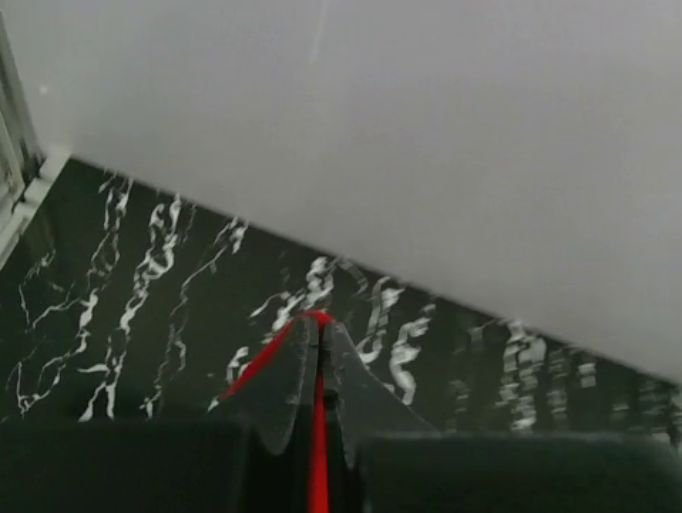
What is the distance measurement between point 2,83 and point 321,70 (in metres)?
0.266

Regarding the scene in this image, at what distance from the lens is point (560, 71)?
0.337 m

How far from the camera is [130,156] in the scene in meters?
0.515

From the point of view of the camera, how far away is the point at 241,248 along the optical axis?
549mm

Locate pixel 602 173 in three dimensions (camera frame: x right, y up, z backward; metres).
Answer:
(0.187, 0.060, -0.400)

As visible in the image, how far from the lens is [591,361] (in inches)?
24.63

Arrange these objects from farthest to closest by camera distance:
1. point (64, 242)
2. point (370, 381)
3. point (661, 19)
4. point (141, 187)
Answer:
point (141, 187), point (64, 242), point (661, 19), point (370, 381)

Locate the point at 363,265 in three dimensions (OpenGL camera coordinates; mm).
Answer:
(23, -10, -586)

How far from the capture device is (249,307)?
20.67 inches

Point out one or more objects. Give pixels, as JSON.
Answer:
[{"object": "red strip", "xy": [318, 421]}]

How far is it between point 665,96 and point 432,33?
0.145 m

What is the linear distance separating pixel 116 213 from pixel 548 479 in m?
0.544

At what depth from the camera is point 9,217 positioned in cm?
49.8

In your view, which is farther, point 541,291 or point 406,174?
point 541,291

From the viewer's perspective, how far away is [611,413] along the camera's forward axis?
60.3cm

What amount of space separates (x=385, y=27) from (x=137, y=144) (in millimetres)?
266

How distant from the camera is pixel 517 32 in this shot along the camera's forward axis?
322mm

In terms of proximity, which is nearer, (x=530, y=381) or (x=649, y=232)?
(x=649, y=232)
